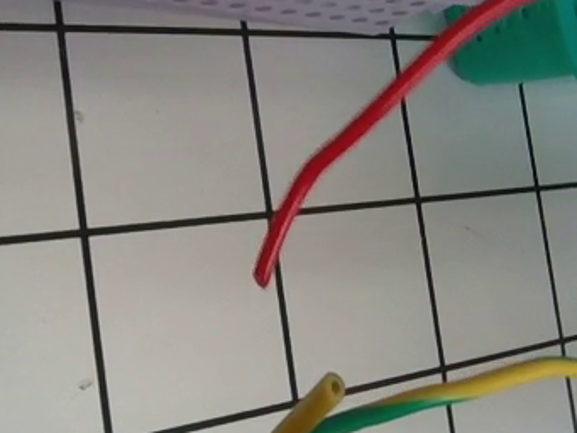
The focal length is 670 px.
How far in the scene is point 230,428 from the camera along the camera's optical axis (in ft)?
1.084

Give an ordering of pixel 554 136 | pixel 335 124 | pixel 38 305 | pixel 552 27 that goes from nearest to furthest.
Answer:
pixel 38 305, pixel 552 27, pixel 335 124, pixel 554 136

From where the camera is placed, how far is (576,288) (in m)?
0.463

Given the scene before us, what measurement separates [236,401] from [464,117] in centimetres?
22.8

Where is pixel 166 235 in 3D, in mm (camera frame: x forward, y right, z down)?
(327, -60, 10)

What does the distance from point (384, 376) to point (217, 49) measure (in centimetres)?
20.1

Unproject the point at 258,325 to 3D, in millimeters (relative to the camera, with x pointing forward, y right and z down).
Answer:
(345, -16, 56)

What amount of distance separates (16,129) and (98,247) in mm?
67

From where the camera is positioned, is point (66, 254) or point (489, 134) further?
point (489, 134)

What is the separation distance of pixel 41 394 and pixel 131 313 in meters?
0.055

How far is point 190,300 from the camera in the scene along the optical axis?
329 millimetres

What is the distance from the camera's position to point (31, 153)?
300mm

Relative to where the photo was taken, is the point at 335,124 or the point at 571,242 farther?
the point at 571,242

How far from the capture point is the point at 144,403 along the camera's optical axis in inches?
12.24

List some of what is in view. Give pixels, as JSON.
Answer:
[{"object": "red cable", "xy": [408, 83]}]

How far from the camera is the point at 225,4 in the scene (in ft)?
1.087

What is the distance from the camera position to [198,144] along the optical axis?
1.122 feet

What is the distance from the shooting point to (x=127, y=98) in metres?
0.326
